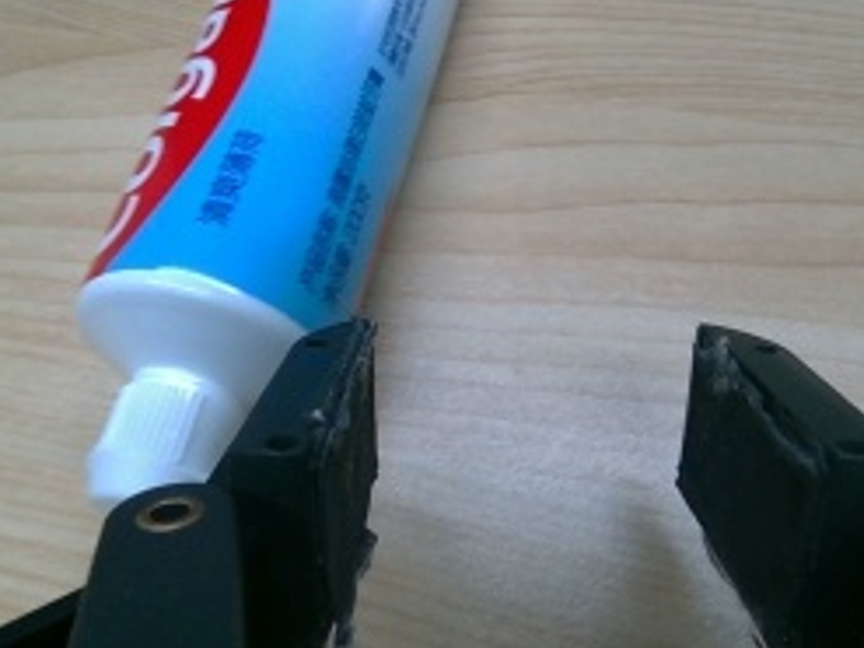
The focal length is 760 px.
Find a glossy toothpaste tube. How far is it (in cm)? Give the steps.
Location: (243, 236)
Endpoints: (144, 157), (371, 258)
Size in pixels = sqrt((371 - 144)**2 + (258 - 157)**2) = 248 px
Real size ~ 3.6 cm
Depth = focal length * real size / size in pixels = 760 * 3.6 / 248 = 11.0 cm
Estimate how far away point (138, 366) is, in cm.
10.3
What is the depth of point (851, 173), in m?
0.153
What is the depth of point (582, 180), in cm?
15.3
